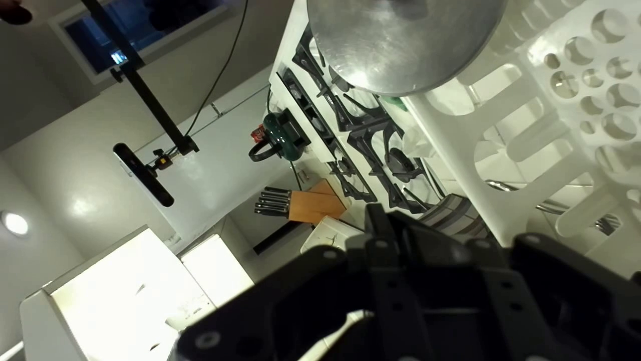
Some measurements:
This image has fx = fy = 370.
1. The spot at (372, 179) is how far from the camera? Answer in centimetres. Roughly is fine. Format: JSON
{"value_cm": 97}
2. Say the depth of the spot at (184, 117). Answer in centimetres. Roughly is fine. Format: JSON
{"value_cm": 265}
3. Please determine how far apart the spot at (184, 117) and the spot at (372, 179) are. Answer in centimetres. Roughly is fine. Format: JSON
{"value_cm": 208}
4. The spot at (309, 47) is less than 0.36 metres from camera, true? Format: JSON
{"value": false}
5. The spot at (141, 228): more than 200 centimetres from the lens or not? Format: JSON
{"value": false}
